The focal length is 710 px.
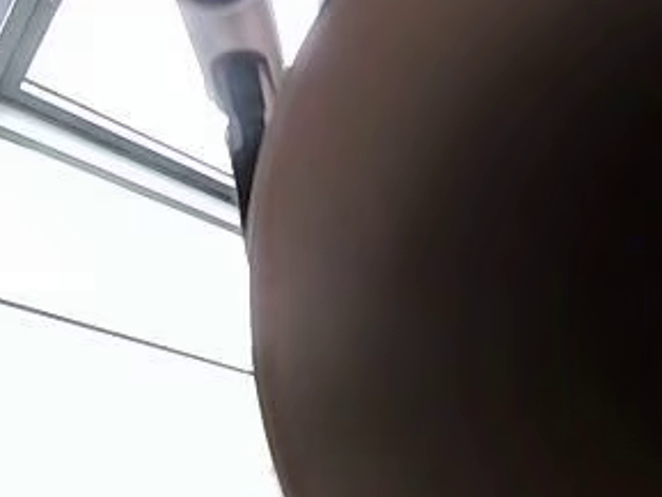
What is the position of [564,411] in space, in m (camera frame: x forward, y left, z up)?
(0.133, -0.045, -0.032)

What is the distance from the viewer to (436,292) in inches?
5.26

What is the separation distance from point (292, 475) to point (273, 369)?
1.8 cm

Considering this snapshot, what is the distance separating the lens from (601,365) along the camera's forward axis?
13.7 cm

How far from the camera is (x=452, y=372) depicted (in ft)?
0.43

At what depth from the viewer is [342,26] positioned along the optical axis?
4.04 inches

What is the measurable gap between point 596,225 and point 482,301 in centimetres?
2.8

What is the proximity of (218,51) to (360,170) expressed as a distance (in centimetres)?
4.1

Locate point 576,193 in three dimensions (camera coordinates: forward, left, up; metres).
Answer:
(0.134, -0.047, 0.011)

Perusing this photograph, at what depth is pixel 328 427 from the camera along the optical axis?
0.12m

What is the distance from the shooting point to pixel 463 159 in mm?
126

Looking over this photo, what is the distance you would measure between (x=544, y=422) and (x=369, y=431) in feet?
0.11

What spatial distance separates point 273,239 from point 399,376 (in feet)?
0.11

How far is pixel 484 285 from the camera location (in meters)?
0.14

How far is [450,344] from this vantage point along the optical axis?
0.13 metres

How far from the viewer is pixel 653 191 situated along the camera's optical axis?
136mm

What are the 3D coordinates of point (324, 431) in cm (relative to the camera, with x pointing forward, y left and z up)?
(12.2, 0.1, -3.1)
